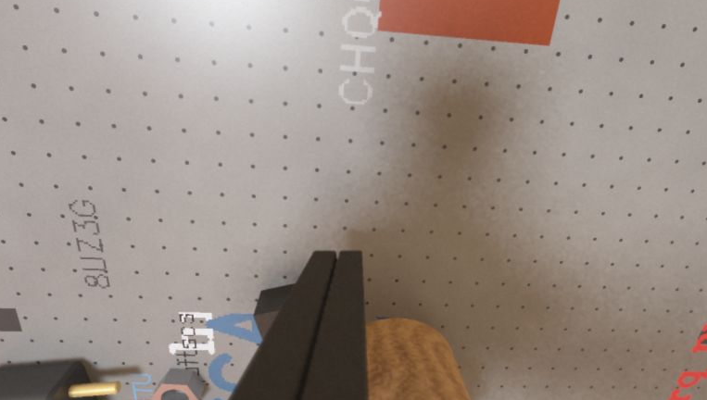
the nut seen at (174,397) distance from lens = 6.6 in
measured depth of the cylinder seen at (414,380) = 5.2 in
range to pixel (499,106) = 5.2 in
